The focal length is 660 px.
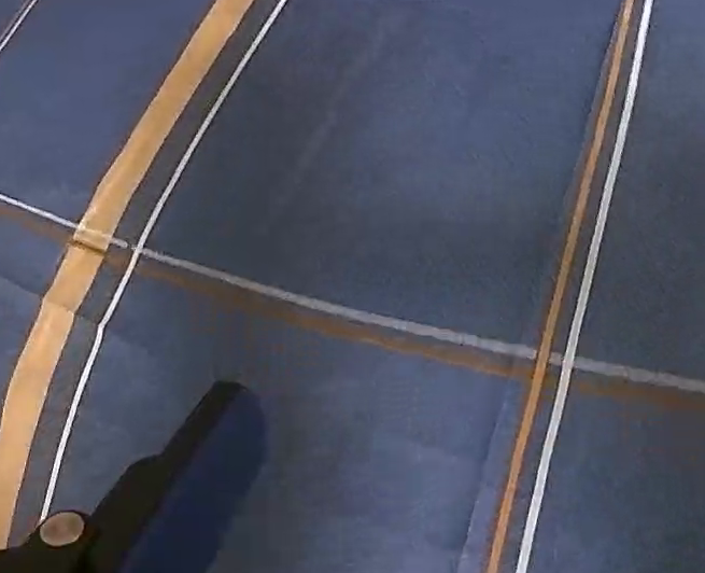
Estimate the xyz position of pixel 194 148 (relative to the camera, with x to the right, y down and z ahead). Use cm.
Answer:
(-8.3, -6.7, 32.7)

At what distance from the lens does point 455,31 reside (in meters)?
0.314

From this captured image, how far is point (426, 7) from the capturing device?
1.072 feet

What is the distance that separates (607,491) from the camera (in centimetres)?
21.2

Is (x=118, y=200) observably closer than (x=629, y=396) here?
No

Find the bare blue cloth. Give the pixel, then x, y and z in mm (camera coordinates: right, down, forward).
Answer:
(363,156), at (4, -58, 297)

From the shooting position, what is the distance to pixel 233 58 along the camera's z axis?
1.141ft

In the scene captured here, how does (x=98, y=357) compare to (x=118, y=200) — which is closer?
(x=98, y=357)

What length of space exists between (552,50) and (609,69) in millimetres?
30

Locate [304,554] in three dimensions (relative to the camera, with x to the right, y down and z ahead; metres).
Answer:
(-0.022, 0.099, 0.234)

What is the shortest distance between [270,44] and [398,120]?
9.7 cm

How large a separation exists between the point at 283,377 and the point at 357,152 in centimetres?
10.7

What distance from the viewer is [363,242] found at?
278mm

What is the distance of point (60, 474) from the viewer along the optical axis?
0.901 ft

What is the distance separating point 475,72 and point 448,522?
0.666ft

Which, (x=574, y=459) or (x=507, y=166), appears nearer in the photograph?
(x=574, y=459)

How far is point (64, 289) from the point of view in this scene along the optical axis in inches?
12.35

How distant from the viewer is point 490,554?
0.216 metres
